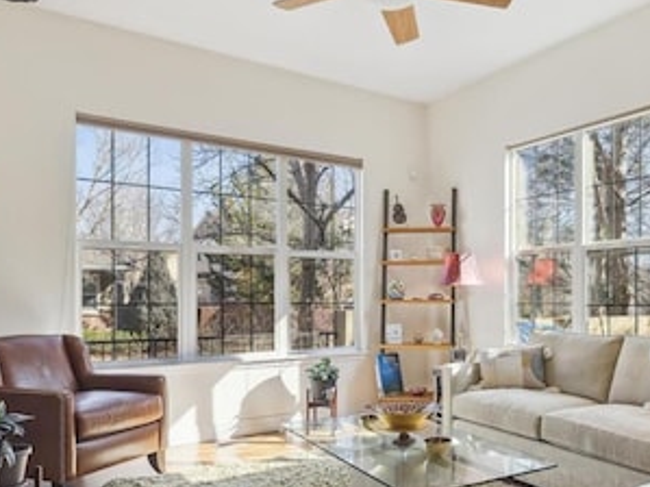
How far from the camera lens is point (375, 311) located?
5.48 m

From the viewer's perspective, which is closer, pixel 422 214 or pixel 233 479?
pixel 233 479

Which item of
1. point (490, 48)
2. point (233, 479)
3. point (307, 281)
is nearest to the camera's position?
point (233, 479)

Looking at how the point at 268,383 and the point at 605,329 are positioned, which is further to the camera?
the point at 268,383

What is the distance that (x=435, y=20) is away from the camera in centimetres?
410

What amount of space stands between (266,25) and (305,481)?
2.89 metres

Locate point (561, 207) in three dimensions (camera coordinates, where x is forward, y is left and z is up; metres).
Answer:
(4.37, -1.75, 0.27)

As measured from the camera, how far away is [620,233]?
3.86 meters

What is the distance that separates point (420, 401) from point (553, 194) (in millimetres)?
1957

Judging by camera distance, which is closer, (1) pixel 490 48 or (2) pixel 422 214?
(1) pixel 490 48

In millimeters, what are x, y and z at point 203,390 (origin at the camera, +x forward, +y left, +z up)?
(4690, 831, -1071)

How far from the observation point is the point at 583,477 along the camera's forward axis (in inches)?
108

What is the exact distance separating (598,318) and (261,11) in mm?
2955

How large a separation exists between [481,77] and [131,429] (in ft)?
11.9

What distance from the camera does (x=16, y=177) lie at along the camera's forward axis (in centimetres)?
441

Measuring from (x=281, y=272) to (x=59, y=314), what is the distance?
1.54 meters

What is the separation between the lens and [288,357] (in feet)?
16.6

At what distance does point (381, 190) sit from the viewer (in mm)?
5577

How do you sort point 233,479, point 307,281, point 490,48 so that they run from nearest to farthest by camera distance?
point 233,479
point 490,48
point 307,281

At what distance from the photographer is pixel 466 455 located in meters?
2.66

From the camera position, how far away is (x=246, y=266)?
505 cm

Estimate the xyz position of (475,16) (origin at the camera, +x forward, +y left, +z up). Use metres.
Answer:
(3.99, -0.97, 1.43)

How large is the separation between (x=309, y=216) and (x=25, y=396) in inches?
103
